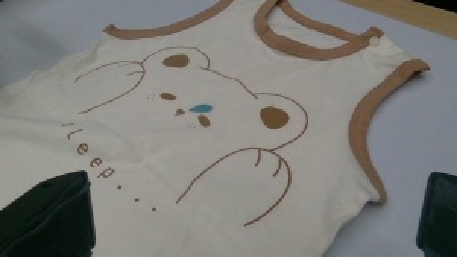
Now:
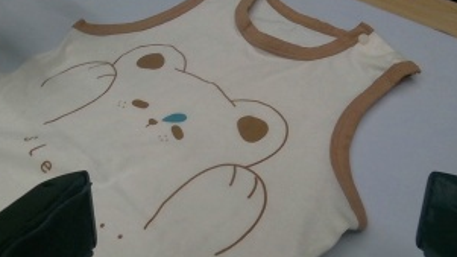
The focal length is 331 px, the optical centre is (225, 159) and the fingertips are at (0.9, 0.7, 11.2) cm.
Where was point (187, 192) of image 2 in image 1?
[216, 171]
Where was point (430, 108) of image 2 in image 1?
[440, 101]
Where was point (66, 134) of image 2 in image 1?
[100, 122]
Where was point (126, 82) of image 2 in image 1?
[154, 78]
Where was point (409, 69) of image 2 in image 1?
[418, 66]
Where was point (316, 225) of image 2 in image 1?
[339, 197]
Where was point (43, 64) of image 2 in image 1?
[76, 63]
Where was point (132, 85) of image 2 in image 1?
[160, 81]
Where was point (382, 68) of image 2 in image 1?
[393, 66]
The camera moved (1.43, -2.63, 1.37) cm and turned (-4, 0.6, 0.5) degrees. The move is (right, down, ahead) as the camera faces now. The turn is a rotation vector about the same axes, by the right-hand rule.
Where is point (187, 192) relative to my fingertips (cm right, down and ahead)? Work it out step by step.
Match in image 1: (216, 171)
Lens distortion: small
Corrected for the turn = (216, 171) rotated by (4, -0.6, -0.5) degrees = (213, 148)
Shift in y = 148 − 192 = -44 px
Pixels from centre = 148 − 159 = -11 px
Depth = (focal length × move down − pixels from centre × move ahead) ÷ shift = (331 × (-2.63) − (-11) × 1.37) ÷ (-44) = (-870.53 − (-15.07)) ÷ (-44) = -855.46 ÷ (-44) = 19.4 cm
Right of the camera = (x − centre x) × depth ÷ focal length = (187 − 225) × 19.4 ÷ 331 = -2.2 cm
Down from the camera = (y − centre y) × depth ÷ focal length = (192 − 159) × 19.4 ÷ 331 = 1.9 cm
Offset = (right, down, depth) − fingertips = (-2.2, 1.9, 19.4) − (0.9, 0.7, 11.2) = (-3.1, 1.2, 8.2) cm
Between the fingers? no
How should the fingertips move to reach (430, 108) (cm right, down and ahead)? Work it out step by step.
Match in image 1: (440, 101)
Lens distortion: small
Corrected for the turn = (440, 101) rotated by (4, -0.6, -0.5) degrees = (438, 75)
Shift in y = 75 − 108 = -33 px
Pixels from centre = 75 − 159 = -84 px
Depth = (focal length × move down − pixels from centre × move ahead) ÷ shift = (331 × (-2.63) − (-84) × 1.37) ÷ (-33) = (-870.53 − (-115.08)) ÷ (-33) = -755.45 ÷ (-33) = 22.9 cm
Right of the camera = (x − centre x) × depth ÷ focal length = (430 − 225) × 22.9 ÷ 331 = 14.2 cm
Down from the camera = (y − centre y) × depth ÷ focal length = (108 − 159) × 22.9 ÷ 331 = -3.5 cm
Offset = (right, down, depth) − fingertips = (14.2, -3.5, 22.9) − (0.9, 0.7, 11.2) = (13.3, -4.2, 11.7) cm
Between the fingers? no
